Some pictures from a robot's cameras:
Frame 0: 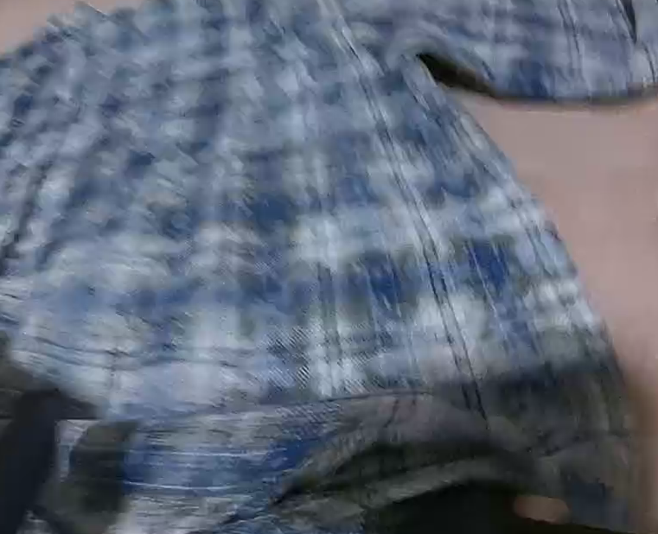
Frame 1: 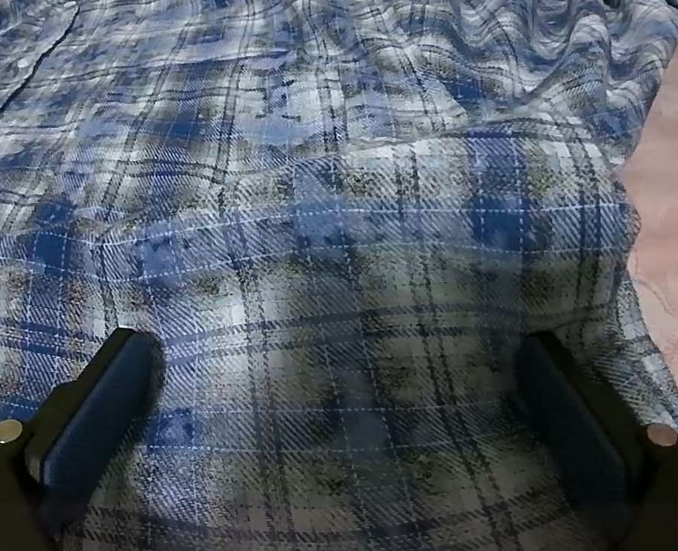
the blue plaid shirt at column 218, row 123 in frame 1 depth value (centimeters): 17
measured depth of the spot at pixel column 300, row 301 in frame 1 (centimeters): 10
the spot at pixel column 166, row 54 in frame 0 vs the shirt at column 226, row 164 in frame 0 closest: shirt at column 226, row 164 in frame 0
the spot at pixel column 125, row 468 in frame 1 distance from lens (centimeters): 9
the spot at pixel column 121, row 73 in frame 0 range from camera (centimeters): 40
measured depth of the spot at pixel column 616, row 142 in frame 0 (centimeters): 24
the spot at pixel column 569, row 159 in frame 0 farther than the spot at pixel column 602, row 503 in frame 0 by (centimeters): 12
